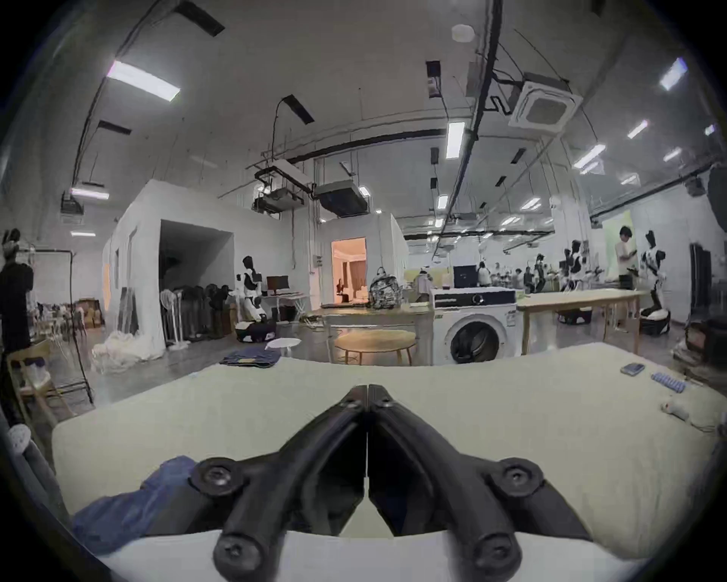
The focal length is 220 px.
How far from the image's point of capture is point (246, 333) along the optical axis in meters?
3.365

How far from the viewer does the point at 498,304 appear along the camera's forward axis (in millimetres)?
1250

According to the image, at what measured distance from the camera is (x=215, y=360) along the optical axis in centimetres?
252.0

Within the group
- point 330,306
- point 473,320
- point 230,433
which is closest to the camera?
point 230,433

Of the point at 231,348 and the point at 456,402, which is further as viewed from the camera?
the point at 231,348

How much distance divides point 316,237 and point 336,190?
6.301 ft

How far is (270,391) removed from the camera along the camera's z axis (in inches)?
26.44

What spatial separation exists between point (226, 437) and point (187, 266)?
6849 millimetres

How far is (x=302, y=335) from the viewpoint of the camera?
4257mm

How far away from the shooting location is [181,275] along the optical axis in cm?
507.5

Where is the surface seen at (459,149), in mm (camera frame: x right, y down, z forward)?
(1864, -2770, 3360)

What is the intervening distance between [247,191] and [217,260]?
93.58 inches

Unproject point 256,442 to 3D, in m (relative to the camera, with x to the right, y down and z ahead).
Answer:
(-0.259, 0.365, 0.397)

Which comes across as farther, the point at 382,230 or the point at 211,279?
the point at 382,230

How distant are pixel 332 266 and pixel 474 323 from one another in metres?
5.918

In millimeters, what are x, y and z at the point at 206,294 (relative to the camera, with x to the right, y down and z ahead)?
(-3574, 76, 4077)

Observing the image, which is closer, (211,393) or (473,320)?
(211,393)

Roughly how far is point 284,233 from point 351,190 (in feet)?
8.587

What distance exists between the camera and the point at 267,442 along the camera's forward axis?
0.404 m

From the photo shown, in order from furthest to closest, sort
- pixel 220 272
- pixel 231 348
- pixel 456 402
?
pixel 220 272
pixel 231 348
pixel 456 402

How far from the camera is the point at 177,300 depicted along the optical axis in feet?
10.014

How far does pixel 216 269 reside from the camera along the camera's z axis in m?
4.654

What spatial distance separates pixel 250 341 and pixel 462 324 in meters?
3.454
